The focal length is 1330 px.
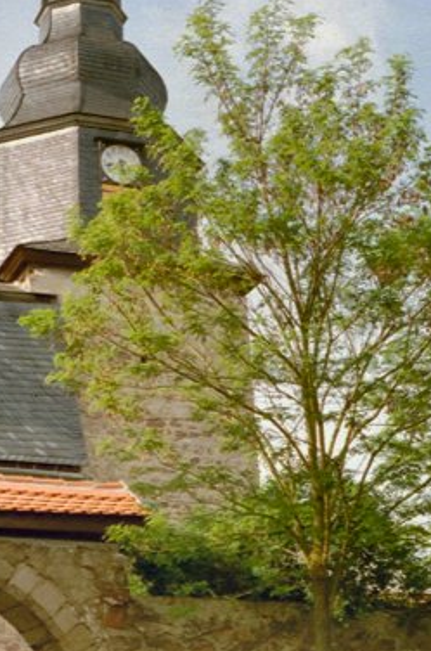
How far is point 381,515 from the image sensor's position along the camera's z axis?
1074 cm

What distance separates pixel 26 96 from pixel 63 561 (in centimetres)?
1567

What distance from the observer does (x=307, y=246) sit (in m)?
10.5

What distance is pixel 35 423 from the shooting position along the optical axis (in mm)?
20150

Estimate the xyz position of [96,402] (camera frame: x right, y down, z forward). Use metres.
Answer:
(-0.99, 0.64, 11.03)

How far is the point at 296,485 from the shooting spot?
10705 millimetres

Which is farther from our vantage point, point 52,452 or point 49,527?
point 52,452

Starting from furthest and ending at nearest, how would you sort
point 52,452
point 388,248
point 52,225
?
point 52,225, point 52,452, point 388,248

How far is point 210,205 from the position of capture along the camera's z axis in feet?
34.2

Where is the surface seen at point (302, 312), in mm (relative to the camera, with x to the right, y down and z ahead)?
(671, -99, 10440)

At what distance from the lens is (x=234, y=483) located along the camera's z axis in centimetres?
1074

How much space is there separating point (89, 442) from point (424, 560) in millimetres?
8986

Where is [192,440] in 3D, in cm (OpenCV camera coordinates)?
(-37, 187, 2168)

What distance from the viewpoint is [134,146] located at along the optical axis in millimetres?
24410

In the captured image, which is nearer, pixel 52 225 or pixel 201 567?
pixel 201 567

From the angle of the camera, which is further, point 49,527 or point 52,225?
point 52,225

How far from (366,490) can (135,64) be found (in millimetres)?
16758

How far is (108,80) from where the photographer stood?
2516 centimetres

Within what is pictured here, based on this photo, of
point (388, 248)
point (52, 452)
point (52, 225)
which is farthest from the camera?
point (52, 225)

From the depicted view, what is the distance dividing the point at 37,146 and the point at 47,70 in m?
1.80

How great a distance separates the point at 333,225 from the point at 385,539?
2.56 meters

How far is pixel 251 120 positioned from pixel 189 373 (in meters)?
2.08

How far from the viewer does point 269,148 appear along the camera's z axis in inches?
414
